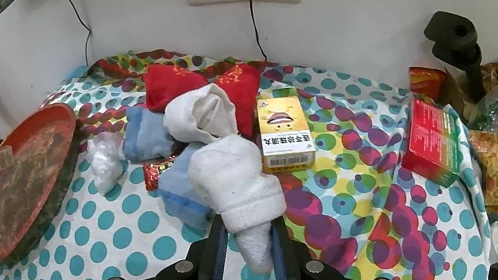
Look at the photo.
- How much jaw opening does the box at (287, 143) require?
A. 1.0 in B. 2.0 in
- B. 2.0 in
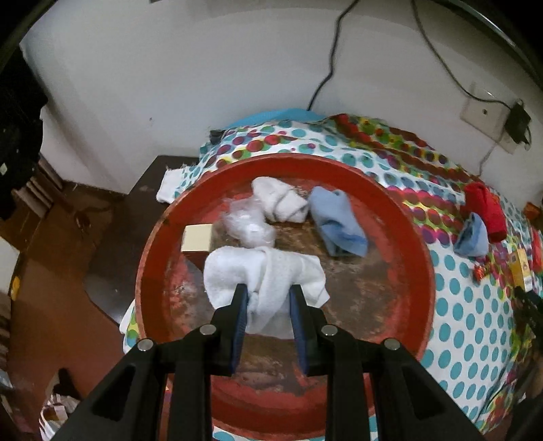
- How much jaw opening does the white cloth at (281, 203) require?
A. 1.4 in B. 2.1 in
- B. 2.1 in
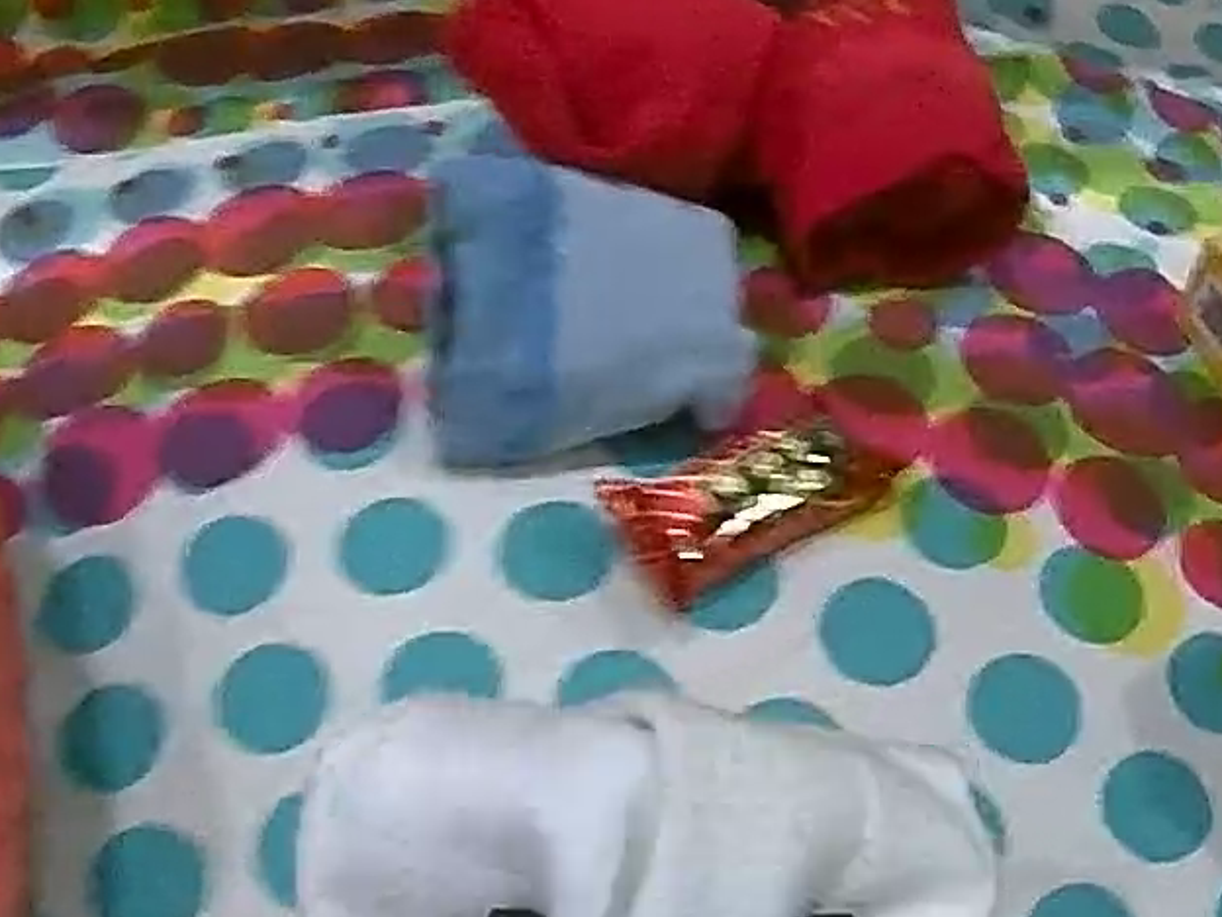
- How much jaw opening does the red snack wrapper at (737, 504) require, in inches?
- 1.0 in
